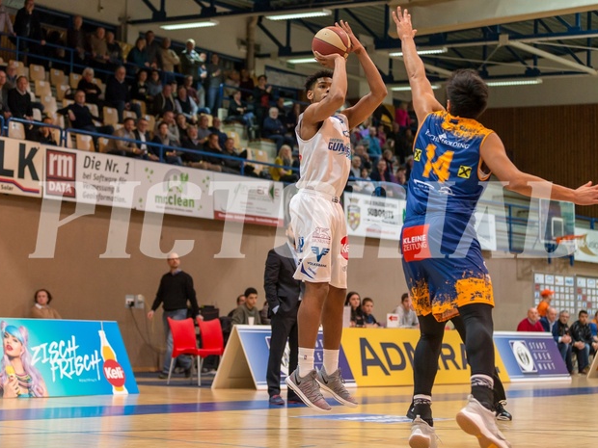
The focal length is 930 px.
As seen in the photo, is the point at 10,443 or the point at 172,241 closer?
the point at 10,443

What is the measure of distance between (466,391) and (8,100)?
9.85 m

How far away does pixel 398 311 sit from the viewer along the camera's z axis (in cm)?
1872

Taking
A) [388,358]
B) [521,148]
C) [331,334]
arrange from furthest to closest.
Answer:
[521,148]
[388,358]
[331,334]

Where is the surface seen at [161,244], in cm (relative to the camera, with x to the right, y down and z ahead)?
(-277, 41, 1884)

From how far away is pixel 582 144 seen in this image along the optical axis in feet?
110

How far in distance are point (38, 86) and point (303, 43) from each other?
40.5ft

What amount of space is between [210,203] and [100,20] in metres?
8.38

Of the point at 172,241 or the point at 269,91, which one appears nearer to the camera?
the point at 172,241

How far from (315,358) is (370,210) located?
843 centimetres

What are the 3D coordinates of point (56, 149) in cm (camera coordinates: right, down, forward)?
(-426, -130, 1646)

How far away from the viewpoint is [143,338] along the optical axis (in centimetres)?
1868

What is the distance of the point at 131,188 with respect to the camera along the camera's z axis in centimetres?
1776

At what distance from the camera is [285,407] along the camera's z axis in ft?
34.4

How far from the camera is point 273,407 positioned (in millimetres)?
10386

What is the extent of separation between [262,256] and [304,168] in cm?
1395

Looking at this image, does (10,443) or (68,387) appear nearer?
(10,443)

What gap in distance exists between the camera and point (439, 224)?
18.6ft

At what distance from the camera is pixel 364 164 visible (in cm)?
2542

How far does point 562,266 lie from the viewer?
2826 cm

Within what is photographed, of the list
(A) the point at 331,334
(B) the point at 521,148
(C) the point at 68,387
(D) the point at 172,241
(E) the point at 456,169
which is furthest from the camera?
(B) the point at 521,148

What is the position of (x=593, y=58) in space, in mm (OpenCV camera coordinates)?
(10216, -5752, 32323)

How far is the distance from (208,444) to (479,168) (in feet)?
8.30
